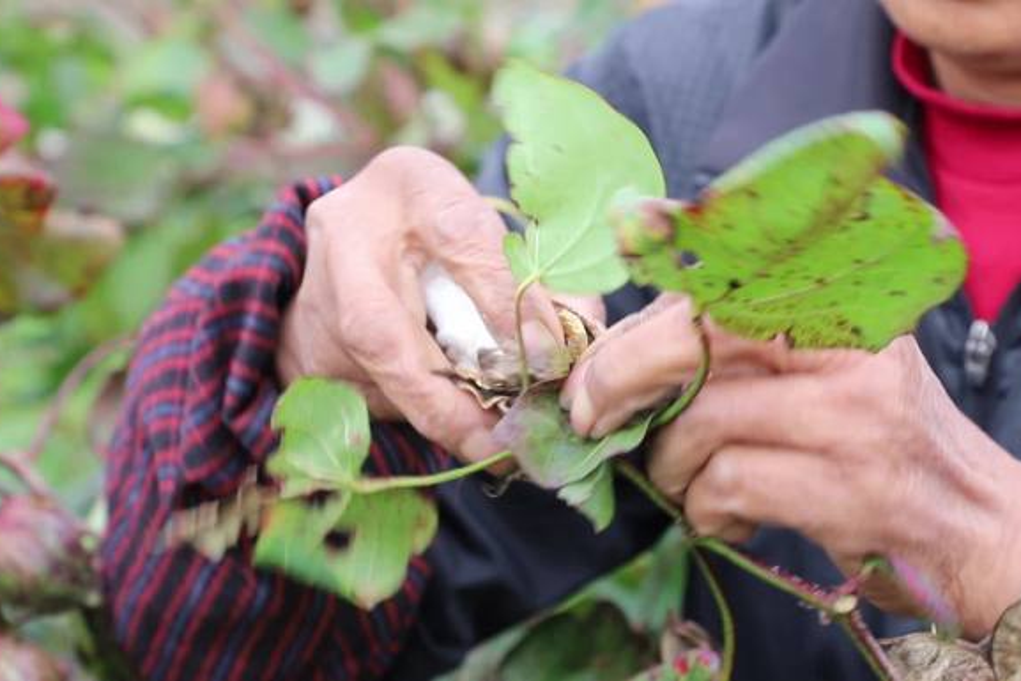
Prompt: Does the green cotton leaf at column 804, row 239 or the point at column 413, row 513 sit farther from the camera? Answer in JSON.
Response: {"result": "point at column 413, row 513"}

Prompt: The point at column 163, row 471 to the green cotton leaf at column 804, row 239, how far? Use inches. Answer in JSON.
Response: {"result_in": 15.4}

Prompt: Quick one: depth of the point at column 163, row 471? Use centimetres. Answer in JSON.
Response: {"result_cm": 111.1}

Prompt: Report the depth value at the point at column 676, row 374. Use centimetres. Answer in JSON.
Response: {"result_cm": 86.8}

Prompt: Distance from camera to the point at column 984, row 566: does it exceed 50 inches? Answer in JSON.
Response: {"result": false}

